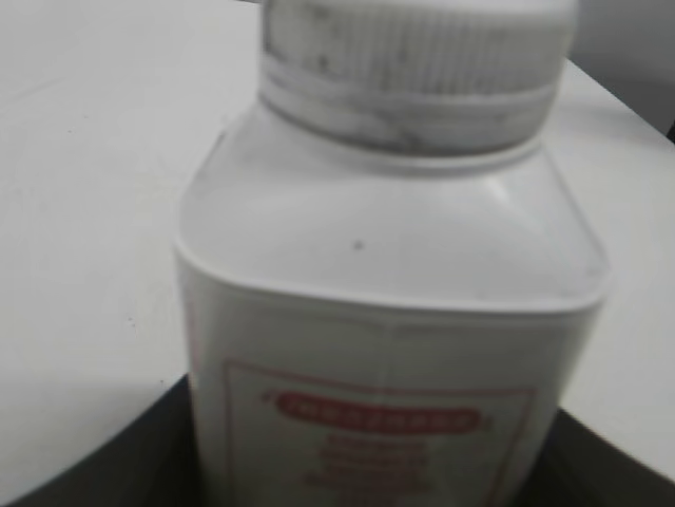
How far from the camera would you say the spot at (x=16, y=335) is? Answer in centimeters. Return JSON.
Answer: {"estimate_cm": 15.9}
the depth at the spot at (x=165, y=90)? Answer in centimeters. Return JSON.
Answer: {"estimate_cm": 33.6}
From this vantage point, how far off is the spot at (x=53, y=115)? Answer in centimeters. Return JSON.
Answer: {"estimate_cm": 29.1}
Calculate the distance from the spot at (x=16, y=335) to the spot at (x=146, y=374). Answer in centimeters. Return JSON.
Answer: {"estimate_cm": 4.4}
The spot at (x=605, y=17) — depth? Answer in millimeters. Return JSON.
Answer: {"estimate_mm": 586}
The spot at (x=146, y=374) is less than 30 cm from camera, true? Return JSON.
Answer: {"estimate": true}
